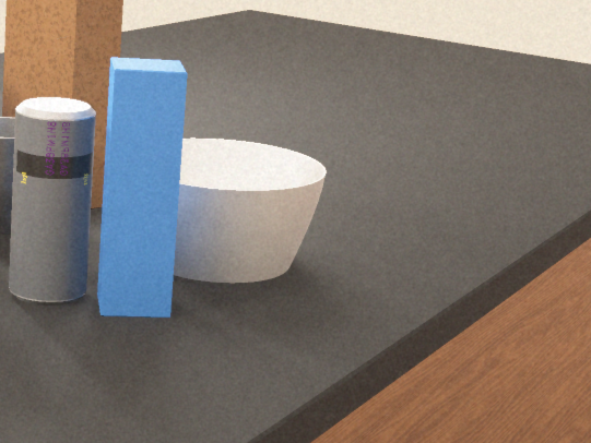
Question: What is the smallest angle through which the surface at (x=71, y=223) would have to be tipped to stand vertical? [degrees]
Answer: Roughly 0°.

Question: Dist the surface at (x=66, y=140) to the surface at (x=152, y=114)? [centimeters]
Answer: Roughly 6.1 centimeters.

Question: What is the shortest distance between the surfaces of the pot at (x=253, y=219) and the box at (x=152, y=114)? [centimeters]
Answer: Roughly 2.6 centimeters.

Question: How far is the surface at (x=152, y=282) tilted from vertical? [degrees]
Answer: Roughly 0°.

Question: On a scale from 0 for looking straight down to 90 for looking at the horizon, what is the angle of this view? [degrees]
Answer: Roughly 74°.

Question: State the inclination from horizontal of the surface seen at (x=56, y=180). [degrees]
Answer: Roughly 90°.

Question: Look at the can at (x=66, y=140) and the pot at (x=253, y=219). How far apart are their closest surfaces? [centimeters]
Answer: Roughly 5.5 centimeters.

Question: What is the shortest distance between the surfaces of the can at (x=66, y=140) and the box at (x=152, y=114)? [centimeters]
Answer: Roughly 0.8 centimeters.

